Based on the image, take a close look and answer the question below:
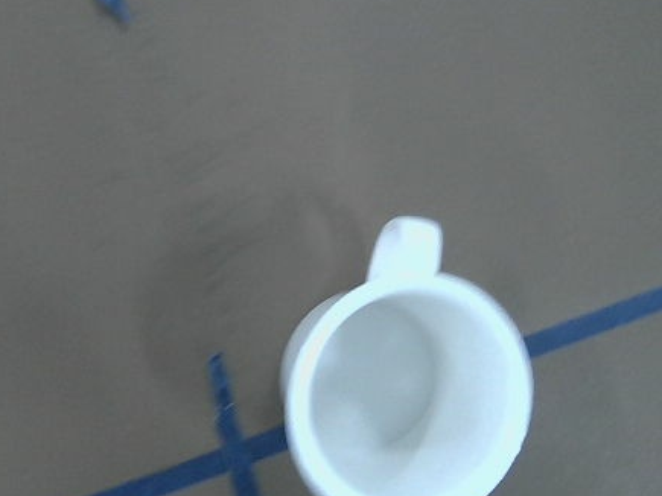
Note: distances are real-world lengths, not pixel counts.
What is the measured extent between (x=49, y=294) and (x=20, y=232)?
27mm

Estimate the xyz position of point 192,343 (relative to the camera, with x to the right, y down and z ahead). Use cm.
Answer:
(-5.6, 3.9, 28.4)

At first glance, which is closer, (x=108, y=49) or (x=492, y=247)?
(x=108, y=49)

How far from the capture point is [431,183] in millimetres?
310

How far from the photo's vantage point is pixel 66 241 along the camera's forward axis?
0.278 metres

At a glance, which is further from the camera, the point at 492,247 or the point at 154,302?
the point at 492,247

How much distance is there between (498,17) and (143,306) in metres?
0.199

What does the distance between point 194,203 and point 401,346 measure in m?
0.104

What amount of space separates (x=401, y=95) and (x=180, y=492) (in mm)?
190

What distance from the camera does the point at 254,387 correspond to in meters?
0.287

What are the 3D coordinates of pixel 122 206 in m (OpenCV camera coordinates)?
(-0.084, -0.017, 0.283)

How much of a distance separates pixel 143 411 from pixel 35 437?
43 millimetres

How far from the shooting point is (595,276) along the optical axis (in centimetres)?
31.8

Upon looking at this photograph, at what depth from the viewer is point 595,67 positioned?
13.00 inches

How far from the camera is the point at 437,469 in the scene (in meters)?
0.265

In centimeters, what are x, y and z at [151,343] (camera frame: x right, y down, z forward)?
(-7.2, 3.8, 28.1)

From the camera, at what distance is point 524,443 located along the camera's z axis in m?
0.309

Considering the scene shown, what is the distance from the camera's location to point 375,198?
30.5 cm

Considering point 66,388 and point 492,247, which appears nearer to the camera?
point 66,388

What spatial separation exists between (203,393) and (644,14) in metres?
0.263

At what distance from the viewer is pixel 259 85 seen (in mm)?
296
